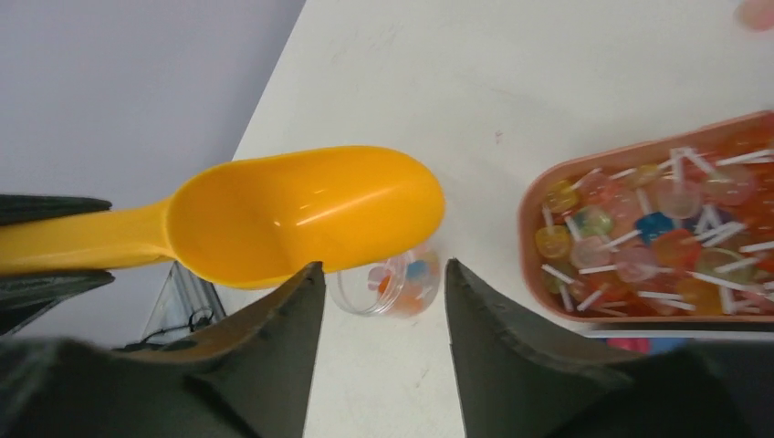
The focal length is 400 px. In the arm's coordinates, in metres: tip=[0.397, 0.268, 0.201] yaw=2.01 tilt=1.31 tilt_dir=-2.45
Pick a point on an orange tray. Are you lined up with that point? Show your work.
Orange tray: at (646, 152)
Going straight down, the gripper lands at: (562, 308)
Gap right in the picture ≈ 0.074 m
Gap up in the picture ≈ 0.082 m
Picture right, in the arm's axes = (cos(yaw), sin(yaw)) = (cos(2.01), sin(2.01)) = (-0.425, 0.905)
Picture up, in the arm's axes = (-sin(yaw), cos(yaw)) = (-0.905, -0.425)
Move = gap right × picture right + gap up × picture up = 0.074 × (-0.425, 0.905) + 0.082 × (-0.905, -0.425) = (-0.106, 0.032) m
Target = tip + move = (0.397, 0.268) + (-0.106, 0.032) = (0.291, 0.300) m
Length of the move = √((-0.106)² + 0.032²) = 0.111 m
Lined up (within 0.02 m)? 0.111 ≥ 0.02, so no
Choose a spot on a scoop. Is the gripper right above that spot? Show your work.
Scoop: at (334, 205)
Going straight down, the gripper lands at: (562, 308)
Gap right in the picture ≈ -0.038 m
Gap up in the picture ≈ 0.038 m
Picture right, in the arm's axes = (cos(yaw), sin(yaw)) = (cos(2.01), sin(2.01)) = (-0.425, 0.905)
Picture up, in the arm's axes = (-sin(yaw), cos(yaw)) = (-0.905, -0.425)
Move = gap right × picture right + gap up × picture up = -0.038 × (-0.425, 0.905) + 0.038 × (-0.905, -0.425) = (-0.018, -0.051) m
Target = tip + move = (0.397, 0.268) + (-0.018, -0.051) = (0.379, 0.217) m
Length of the move = √((-0.018)² + (-0.051)²) = 0.054 m
Lined up (within 0.02 m)? 0.054 ≥ 0.02, so no
